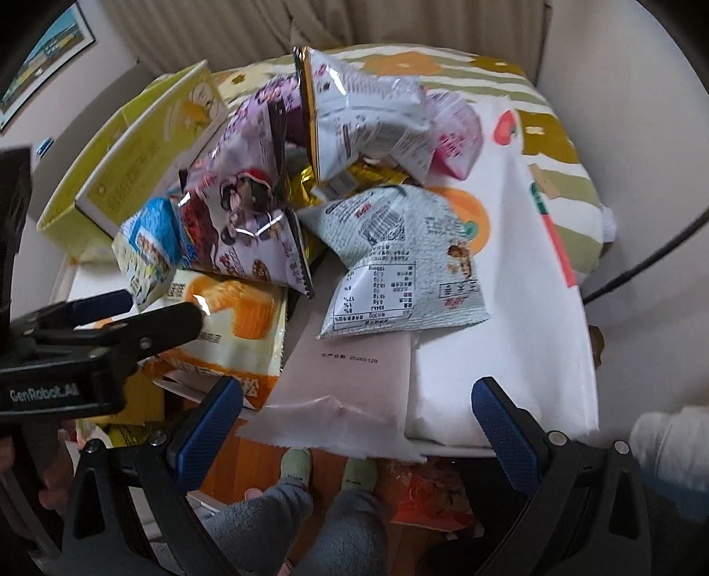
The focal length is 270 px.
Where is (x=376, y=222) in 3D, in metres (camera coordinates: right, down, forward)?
(0.012, -0.045, 0.148)

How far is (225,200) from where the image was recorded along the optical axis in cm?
13.4

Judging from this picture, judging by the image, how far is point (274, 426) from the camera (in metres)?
0.116

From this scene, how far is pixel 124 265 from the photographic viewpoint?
6.98 inches

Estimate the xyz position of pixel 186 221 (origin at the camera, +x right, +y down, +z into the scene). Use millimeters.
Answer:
(-107, -51, 144)

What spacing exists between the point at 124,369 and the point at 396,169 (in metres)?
0.206

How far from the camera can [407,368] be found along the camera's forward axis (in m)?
0.138

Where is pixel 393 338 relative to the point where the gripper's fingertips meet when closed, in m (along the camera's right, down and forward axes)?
(0.020, -0.017, 0.015)

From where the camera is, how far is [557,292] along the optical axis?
12.2 cm

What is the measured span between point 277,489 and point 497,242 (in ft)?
2.477

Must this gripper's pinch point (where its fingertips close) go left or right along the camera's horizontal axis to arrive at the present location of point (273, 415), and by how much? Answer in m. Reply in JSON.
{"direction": "left", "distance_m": 0.040}

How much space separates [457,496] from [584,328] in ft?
1.485

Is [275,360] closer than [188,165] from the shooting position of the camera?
Yes

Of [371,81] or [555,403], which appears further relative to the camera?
[371,81]

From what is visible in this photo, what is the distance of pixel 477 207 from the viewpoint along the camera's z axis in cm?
21.4

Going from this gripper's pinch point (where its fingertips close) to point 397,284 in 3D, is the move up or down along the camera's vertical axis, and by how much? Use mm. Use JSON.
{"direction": "up", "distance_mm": 45}

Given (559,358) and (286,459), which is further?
(286,459)

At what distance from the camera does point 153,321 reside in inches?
3.49

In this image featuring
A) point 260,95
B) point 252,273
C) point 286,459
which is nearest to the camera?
point 252,273

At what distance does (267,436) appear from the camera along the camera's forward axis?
11.3cm

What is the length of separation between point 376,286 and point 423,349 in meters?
0.065

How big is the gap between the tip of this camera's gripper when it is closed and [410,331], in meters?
0.046

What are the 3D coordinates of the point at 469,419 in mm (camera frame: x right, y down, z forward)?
(65, 67, 135)

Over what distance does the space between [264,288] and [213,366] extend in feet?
0.184

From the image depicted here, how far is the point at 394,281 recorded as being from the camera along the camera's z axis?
0.135 m

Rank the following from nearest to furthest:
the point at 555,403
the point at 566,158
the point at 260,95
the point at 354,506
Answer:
the point at 555,403 < the point at 260,95 < the point at 566,158 < the point at 354,506

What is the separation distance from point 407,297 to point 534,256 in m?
0.088
